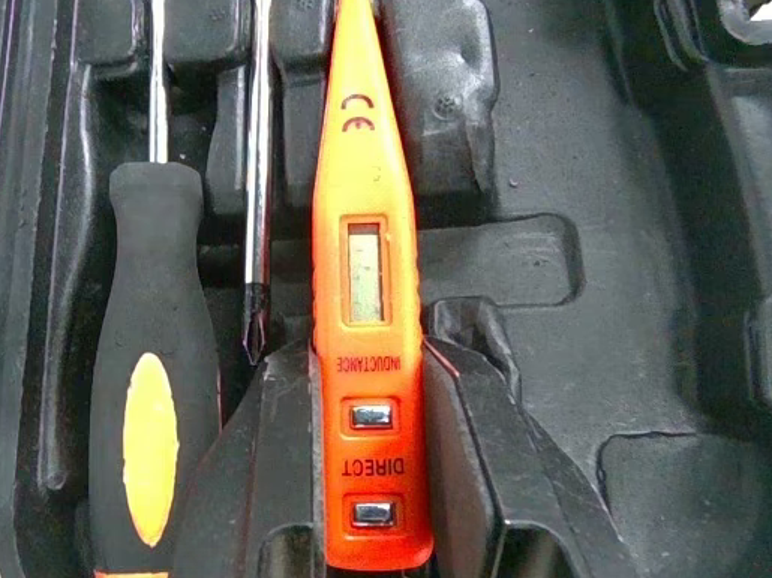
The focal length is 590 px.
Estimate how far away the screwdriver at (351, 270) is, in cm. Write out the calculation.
Real size ≈ 1.5 cm
Edges: (313, 272), (416, 267)
Apparent size = sqrt((416 - 313)^2 + (272 - 267)^2) = 103 px
Depth = focal length * real size / apparent size = 590 * 1.5 / 103 = 8.6 cm
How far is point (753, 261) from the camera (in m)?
0.096
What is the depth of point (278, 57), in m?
0.110
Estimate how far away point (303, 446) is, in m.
0.069
